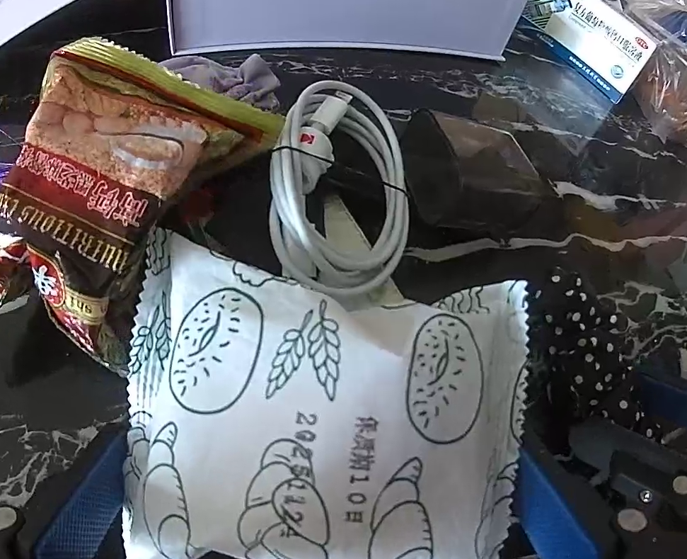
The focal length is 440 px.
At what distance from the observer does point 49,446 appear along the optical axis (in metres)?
0.102

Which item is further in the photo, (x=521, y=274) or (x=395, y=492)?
(x=521, y=274)

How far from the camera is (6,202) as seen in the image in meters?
0.082

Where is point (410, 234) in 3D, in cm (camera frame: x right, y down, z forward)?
(2.7, -1.8, 17.1)

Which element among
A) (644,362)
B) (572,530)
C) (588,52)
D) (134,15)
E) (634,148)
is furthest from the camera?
(588,52)

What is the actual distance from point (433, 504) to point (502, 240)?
131 millimetres

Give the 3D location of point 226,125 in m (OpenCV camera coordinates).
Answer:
(-0.033, -0.044, 0.115)

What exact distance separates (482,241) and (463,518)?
123mm

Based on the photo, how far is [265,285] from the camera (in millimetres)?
95

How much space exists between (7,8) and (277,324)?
0.284 meters

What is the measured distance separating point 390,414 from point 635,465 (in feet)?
0.301

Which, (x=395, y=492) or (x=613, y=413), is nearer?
(x=395, y=492)

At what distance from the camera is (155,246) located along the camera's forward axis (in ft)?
0.336

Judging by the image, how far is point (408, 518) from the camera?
7.9 cm

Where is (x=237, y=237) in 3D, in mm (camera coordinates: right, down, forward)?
(-38, -15, 153)

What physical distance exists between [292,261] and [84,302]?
58 millimetres

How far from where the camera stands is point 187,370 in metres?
0.086

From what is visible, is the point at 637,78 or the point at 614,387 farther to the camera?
the point at 637,78

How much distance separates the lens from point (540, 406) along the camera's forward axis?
145mm

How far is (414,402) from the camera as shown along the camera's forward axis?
8.4 cm

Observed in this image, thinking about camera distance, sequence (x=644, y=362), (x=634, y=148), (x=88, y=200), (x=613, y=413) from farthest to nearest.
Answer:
(x=634, y=148) → (x=644, y=362) → (x=613, y=413) → (x=88, y=200)

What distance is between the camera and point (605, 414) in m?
0.129

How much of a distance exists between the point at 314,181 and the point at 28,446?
0.404 feet
